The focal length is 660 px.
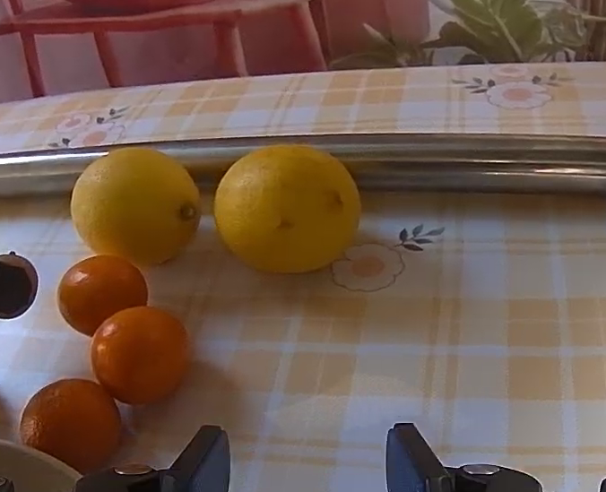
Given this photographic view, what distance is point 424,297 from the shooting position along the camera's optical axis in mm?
267

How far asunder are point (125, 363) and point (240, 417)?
4.6cm

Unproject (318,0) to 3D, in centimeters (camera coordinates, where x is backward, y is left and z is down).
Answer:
(-70.3, -1.7, -26.9)

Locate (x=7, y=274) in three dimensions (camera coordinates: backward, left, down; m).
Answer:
(-0.227, 0.107, 0.009)

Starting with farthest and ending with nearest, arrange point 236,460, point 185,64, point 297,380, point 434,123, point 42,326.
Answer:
1. point 185,64
2. point 434,123
3. point 42,326
4. point 297,380
5. point 236,460

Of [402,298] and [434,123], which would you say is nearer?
[402,298]

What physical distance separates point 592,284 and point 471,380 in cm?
6.9

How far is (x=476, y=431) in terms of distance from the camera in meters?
0.216

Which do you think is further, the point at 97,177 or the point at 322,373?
the point at 97,177

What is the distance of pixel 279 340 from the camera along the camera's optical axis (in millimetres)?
264

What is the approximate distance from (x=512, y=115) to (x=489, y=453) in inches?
8.42

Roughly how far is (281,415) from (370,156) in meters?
0.130

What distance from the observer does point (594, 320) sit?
0.786 feet

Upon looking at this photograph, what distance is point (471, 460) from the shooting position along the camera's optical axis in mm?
208

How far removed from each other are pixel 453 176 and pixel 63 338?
0.189 m

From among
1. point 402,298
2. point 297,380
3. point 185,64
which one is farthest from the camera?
point 185,64

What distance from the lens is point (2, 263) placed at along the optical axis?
225 mm

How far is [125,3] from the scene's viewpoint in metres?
0.757

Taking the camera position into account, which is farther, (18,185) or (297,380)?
(18,185)

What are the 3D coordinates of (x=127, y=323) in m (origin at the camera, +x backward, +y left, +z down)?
(-0.239, 0.064, 0.028)

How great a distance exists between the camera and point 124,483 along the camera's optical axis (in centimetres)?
9.0

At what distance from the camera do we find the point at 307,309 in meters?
0.274

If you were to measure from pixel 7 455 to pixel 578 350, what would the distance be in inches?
8.16
